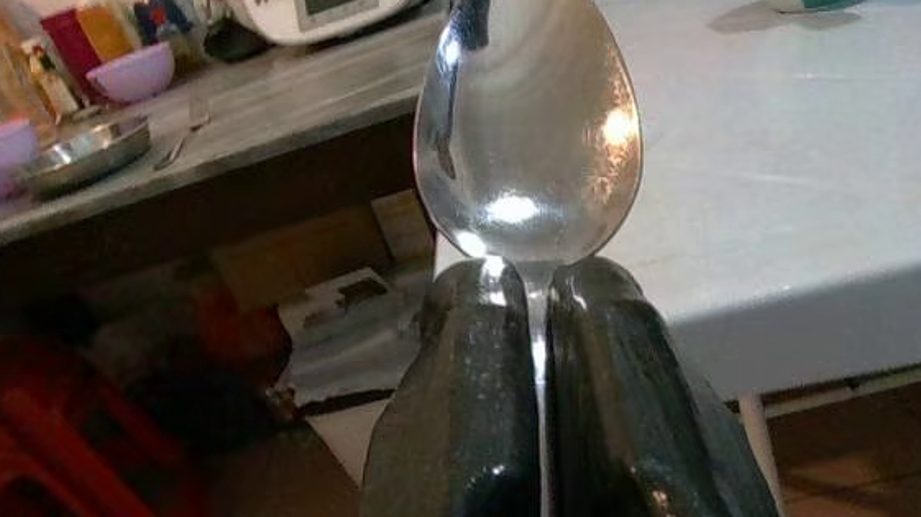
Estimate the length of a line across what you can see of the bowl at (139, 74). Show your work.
Physical span ~ 11.9 cm
Endpoints: (100, 91), (173, 61)
Apparent span = sqrt((173 - 100)**2 + (91 - 61)**2) = 79 px
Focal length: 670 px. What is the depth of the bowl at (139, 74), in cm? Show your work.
Depth = focal length * physical span / apparent span = 670 * 11.9 / 79 = 100.9 cm
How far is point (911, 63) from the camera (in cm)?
32.5
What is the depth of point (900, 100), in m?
0.29
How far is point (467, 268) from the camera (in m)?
0.11
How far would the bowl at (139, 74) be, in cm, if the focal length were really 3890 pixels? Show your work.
Depth = focal length * physical span / apparent span = 3890 * 11.9 / 79 = 586.0 cm
